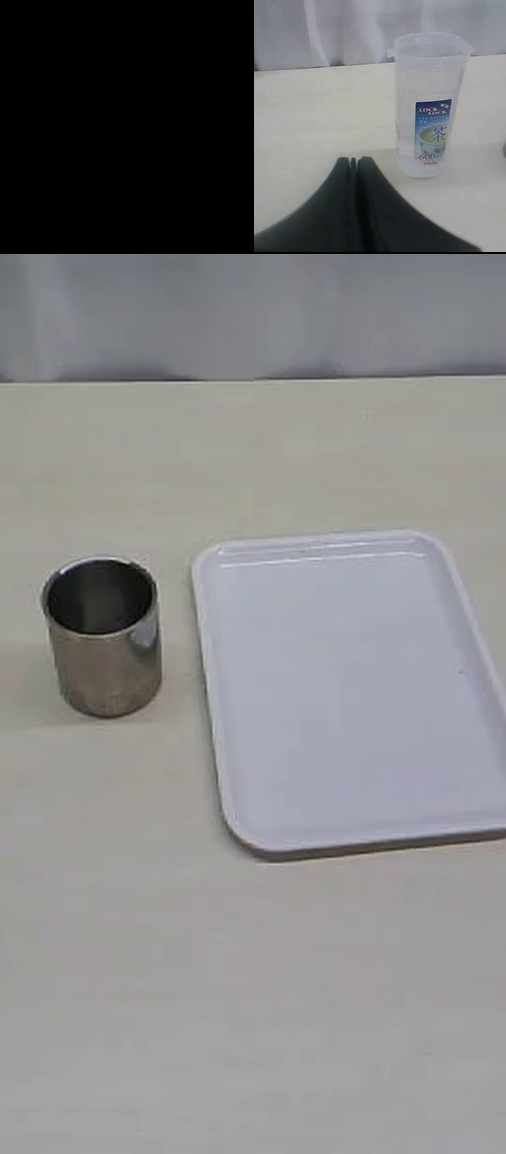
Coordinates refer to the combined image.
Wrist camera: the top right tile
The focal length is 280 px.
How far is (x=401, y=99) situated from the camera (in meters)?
0.313

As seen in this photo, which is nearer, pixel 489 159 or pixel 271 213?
pixel 271 213

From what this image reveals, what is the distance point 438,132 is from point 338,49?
0.402 metres

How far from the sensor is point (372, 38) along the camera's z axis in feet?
2.089

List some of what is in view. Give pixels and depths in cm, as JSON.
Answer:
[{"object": "container", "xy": [428, 103], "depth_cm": 30.1}]

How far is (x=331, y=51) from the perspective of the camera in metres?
0.644

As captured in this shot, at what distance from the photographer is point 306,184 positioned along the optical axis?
36.0 centimetres

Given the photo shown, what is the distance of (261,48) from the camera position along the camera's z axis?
619 millimetres

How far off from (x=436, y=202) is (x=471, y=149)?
11.7 centimetres

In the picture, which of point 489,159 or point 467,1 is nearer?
point 489,159

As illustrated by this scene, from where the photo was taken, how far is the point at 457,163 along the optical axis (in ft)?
1.287

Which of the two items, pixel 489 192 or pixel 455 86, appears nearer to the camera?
pixel 455 86

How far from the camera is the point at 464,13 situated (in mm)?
639

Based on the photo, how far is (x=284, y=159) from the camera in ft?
1.317

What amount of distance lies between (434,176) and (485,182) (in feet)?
0.203

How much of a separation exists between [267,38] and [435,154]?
1.547ft

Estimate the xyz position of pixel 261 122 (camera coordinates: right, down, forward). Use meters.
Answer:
(-0.208, -0.007, 0.479)

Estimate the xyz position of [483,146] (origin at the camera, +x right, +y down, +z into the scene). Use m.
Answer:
(0.149, 0.029, 0.420)
